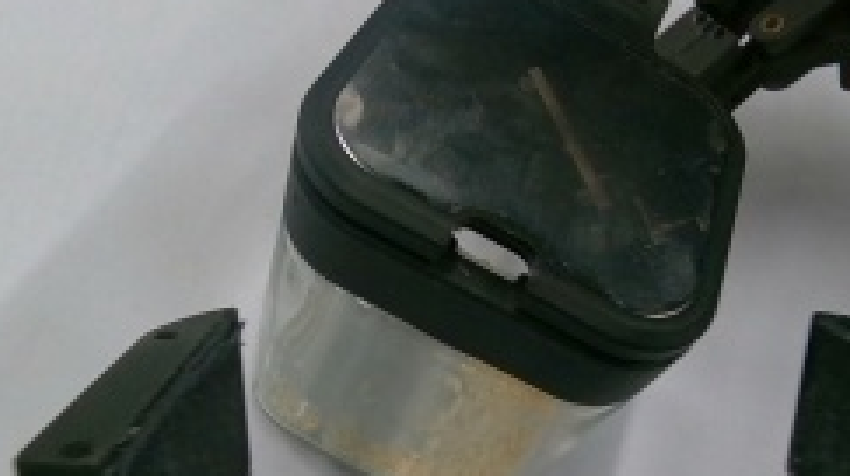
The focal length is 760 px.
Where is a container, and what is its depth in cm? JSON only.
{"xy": [519, 159], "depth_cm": 12.7}
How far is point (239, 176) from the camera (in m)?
0.216
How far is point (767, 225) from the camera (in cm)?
27.5
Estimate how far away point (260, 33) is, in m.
0.247
